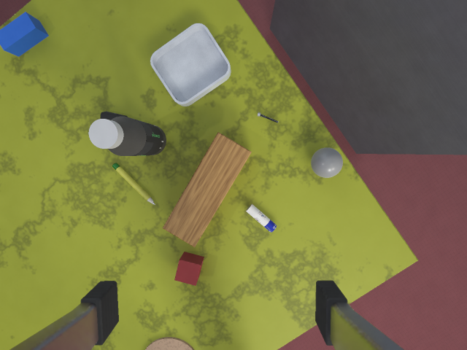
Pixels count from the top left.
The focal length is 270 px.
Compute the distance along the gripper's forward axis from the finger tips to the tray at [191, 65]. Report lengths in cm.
29.2cm
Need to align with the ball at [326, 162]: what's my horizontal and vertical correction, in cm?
right: 12.8cm; up: 5.0cm
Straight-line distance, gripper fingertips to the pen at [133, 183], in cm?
32.4cm
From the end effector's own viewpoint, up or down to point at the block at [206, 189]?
up
